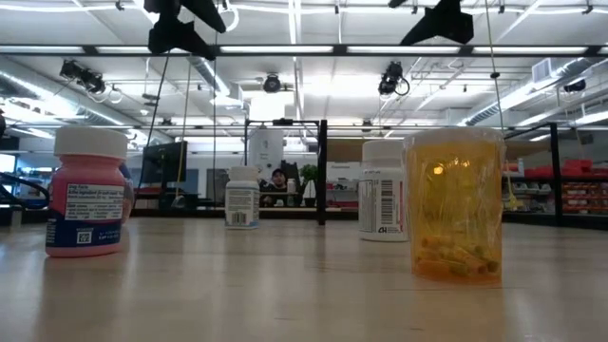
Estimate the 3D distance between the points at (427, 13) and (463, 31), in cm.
5.3
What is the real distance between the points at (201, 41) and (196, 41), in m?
0.008
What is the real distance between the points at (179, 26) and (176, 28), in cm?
1.2
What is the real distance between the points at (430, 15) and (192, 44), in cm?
32.9
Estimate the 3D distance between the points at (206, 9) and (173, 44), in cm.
8.3
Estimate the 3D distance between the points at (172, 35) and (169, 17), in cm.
3.1
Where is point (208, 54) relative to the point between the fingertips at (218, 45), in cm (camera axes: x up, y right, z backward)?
-0.7, -1.9, -1.7
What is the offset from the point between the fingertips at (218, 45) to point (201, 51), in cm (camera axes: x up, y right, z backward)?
-0.4, -2.8, -1.3
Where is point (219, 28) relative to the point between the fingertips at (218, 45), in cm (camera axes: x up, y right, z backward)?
1.0, 0.9, 2.8
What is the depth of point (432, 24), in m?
0.404
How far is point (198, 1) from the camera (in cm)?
38.1
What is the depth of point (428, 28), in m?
0.402
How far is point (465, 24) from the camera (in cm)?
40.9
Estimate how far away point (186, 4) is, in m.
0.381
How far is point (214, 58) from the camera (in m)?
0.443
